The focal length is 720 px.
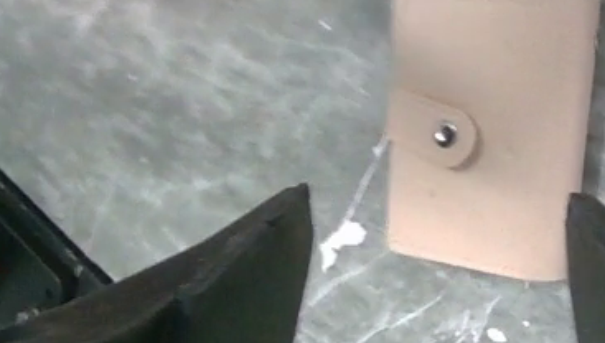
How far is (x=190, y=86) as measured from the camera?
379 millimetres

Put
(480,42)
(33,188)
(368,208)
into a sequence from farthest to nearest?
(33,188) → (368,208) → (480,42)

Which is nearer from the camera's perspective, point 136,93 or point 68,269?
point 136,93

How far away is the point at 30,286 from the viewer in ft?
1.60

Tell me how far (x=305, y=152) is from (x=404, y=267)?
71 millimetres

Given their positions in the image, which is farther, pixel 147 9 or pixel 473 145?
pixel 147 9

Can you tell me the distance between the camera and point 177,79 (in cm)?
38.4

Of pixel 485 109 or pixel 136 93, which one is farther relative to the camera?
pixel 136 93

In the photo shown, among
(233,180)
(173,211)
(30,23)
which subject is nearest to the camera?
(233,180)

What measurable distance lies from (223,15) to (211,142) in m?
0.06

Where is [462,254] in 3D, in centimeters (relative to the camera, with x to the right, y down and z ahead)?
(6.1, 3.2, 27.1)

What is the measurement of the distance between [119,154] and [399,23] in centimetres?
20.8

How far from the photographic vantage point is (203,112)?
0.38 m

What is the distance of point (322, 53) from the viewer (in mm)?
322

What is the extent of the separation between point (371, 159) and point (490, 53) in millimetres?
84

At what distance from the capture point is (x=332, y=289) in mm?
345

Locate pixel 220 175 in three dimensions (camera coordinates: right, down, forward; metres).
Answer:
(-0.039, 0.001, 0.378)

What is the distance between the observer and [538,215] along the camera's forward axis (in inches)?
9.88

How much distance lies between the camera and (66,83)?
44.2 centimetres

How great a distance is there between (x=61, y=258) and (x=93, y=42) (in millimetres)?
138

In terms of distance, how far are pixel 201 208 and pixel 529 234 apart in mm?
190

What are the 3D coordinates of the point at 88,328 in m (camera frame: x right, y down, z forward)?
(-0.022, 0.017, 0.084)

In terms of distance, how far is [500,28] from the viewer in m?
0.25
